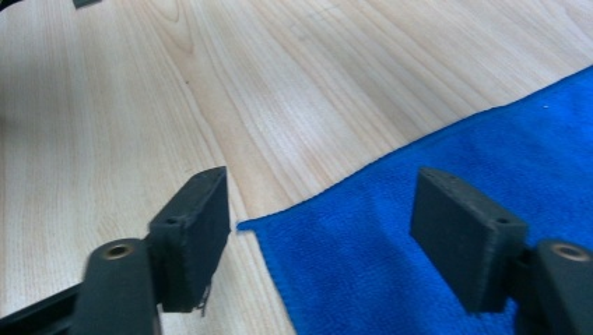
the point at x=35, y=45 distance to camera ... 217 mm
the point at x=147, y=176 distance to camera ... 155 mm
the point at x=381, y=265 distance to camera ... 125 mm
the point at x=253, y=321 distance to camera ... 118 mm
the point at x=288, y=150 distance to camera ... 158 mm
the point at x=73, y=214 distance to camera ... 147 mm
